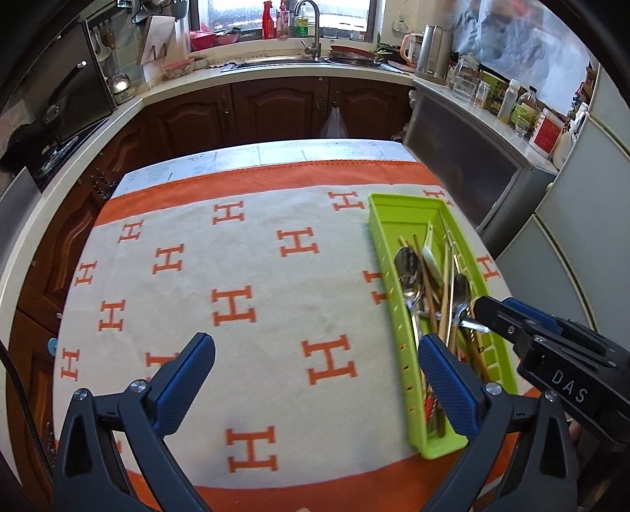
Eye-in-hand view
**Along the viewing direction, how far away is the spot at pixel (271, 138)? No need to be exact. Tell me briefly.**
About 880 millimetres.

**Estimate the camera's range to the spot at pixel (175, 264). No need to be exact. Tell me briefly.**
Looks like 277 millimetres.

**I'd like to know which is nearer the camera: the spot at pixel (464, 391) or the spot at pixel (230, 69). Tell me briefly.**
Should be the spot at pixel (464, 391).

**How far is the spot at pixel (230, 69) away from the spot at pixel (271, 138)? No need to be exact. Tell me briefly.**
They're about 363 millimetres apart.

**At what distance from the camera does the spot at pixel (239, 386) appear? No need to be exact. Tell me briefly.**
The camera is 203 millimetres from the spot at pixel (239, 386).

